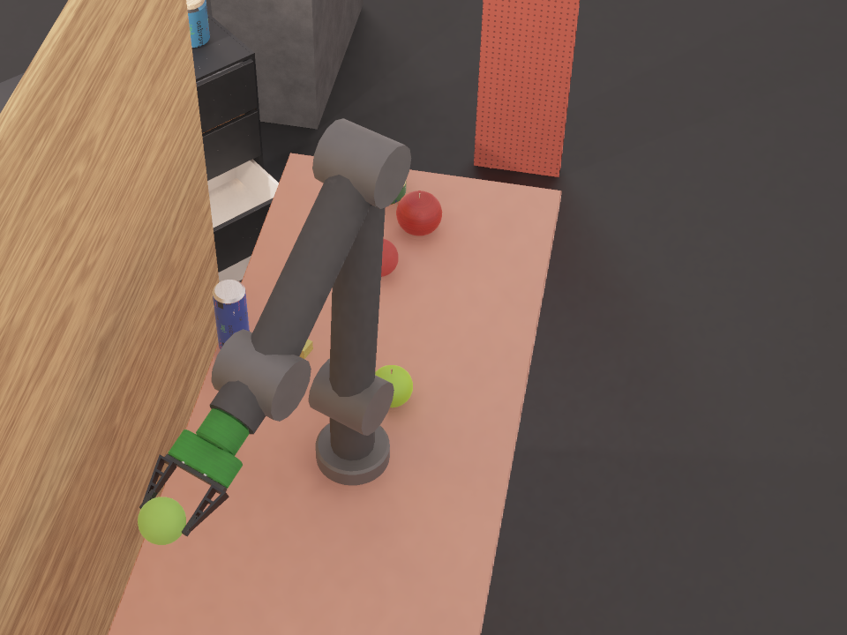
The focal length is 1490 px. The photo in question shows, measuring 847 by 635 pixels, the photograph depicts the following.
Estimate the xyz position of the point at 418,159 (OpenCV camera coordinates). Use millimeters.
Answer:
(-14, -448, 4206)

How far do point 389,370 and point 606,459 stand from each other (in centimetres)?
125.2

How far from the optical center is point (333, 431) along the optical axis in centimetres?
224.8

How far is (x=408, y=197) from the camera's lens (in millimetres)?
2630

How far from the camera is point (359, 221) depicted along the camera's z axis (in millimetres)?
1907

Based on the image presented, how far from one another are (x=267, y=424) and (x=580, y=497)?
1.24 meters

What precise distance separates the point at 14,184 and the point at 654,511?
6.158 feet

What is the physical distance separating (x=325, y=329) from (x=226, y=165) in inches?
42.59

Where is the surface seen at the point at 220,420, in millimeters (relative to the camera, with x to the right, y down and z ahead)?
(-256, 129, 1869)

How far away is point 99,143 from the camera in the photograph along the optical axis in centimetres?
228.3

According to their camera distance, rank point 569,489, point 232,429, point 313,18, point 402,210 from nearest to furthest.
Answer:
point 232,429 → point 402,210 → point 569,489 → point 313,18

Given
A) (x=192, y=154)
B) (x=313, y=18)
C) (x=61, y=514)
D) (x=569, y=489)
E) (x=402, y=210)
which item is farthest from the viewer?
(x=313, y=18)

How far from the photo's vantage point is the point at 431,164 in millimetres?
4192

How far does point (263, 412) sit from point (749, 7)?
3294 mm

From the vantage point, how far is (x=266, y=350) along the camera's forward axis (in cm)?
188.7

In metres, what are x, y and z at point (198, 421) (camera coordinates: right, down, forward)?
(-0.358, 0.165, 2.368)

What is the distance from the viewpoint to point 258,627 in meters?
2.12

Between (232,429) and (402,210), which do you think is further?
(402,210)

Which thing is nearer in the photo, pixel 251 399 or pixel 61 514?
pixel 251 399

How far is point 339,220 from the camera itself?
1.89 metres

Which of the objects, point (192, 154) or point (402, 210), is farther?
point (192, 154)

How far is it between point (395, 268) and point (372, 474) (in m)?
0.47

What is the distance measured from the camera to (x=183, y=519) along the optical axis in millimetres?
1838
